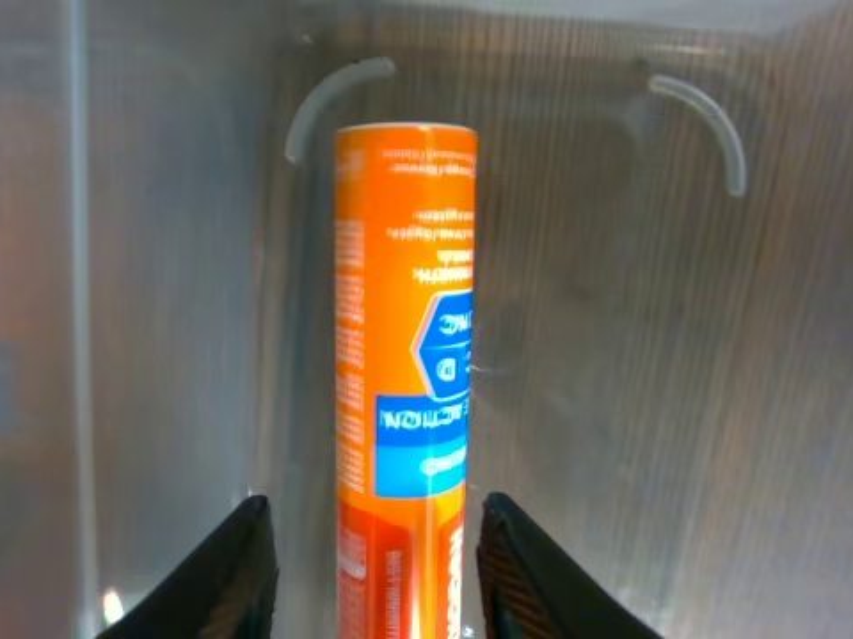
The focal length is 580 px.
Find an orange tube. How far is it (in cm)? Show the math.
Location: (382, 338)
Edge pixels: (336, 379), (467, 383)
Apparent size = √((467 - 336)² + (383 - 379)²) = 131 px
Actual size ≈ 2.7 cm
Depth = focal length · actual size / apparent size = 580 · 2.7 / 131 = 12.0 cm
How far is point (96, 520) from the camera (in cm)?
17.2
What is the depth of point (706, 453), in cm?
14.4
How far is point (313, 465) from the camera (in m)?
0.158
